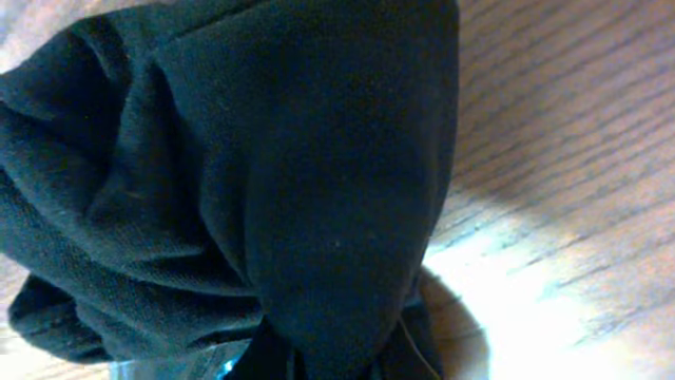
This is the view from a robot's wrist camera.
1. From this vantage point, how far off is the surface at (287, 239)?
Close to 7.3 cm.
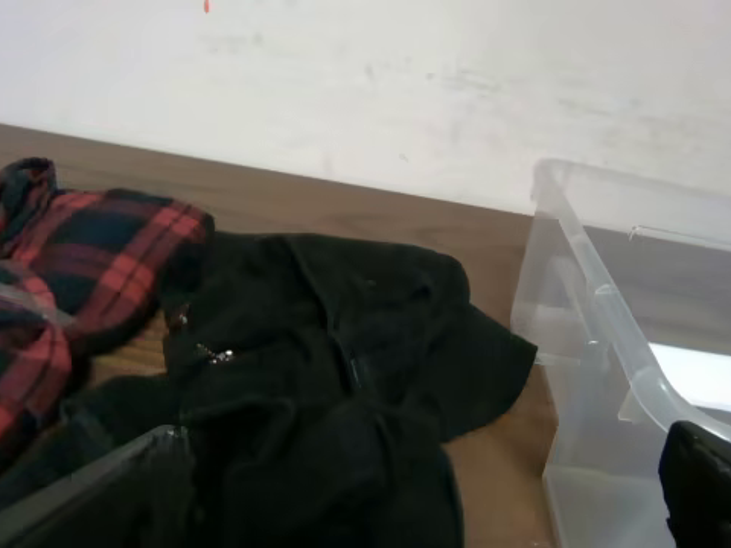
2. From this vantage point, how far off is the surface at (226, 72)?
Close to 55.6 cm.
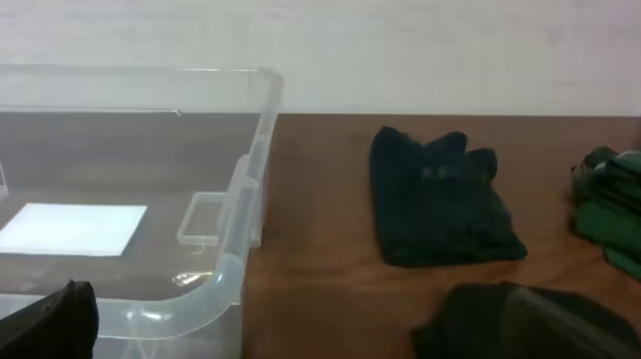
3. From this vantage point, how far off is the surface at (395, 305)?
Close to 31.5 cm.
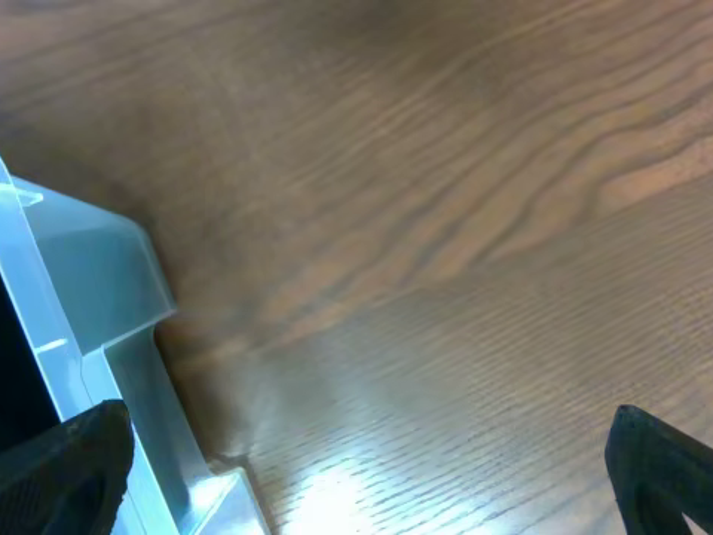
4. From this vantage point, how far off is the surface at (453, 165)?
Close to 28.6 cm.
